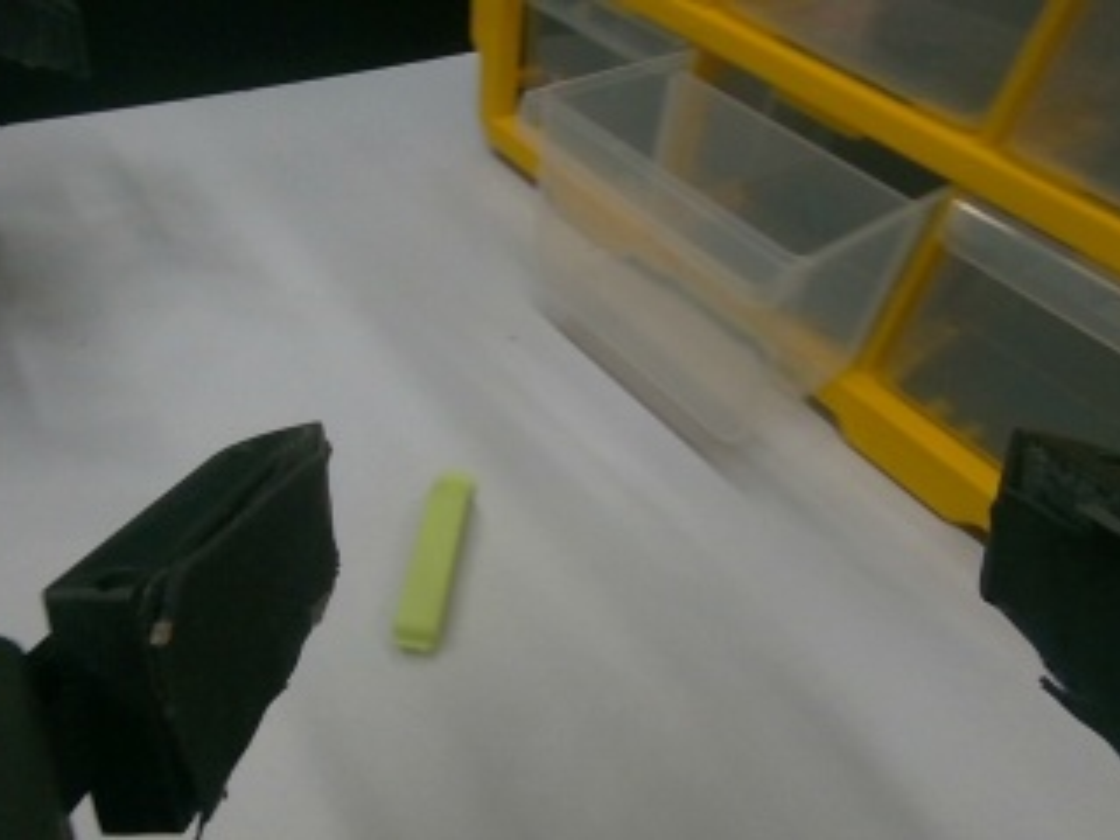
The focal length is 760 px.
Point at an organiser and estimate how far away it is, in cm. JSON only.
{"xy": [726, 243], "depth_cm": 21.2}
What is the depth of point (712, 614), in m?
0.245
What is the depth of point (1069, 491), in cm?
7.5
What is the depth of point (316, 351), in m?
0.305
